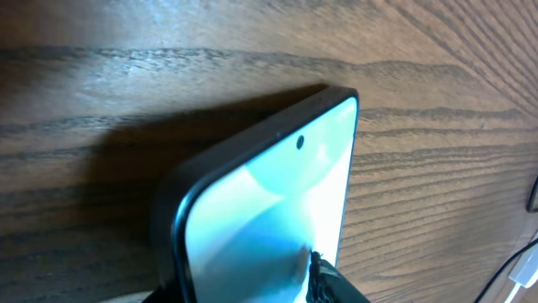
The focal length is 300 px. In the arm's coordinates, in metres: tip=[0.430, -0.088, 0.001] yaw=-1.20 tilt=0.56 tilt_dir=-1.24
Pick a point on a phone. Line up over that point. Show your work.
Phone: pixel (249, 211)
Going straight down, the gripper lands at: (256, 271)
Offset right in the image: about -0.008 m
Offset up in the image: about 0.033 m
Image right, in the arm's axes = (cos(yaw), sin(yaw)) = (cos(-1.20), sin(-1.20)) = (0.362, -0.932)
Image up, in the arm's axes = (-sin(yaw), cos(yaw)) = (0.932, 0.362)
Move = offset right * image right + offset up * image up = -0.008 * (0.362, -0.932) + 0.033 * (0.932, 0.362) = (0.028, 0.019) m
Target = tip + move = (0.430, -0.088) + (0.028, 0.019) = (0.458, -0.069) m
Length of the move = sqrt(0.028^2 + 0.019^2) = 0.034 m
Lined up to begin with (within 0.02 m)? 0.034 >= 0.02, so no
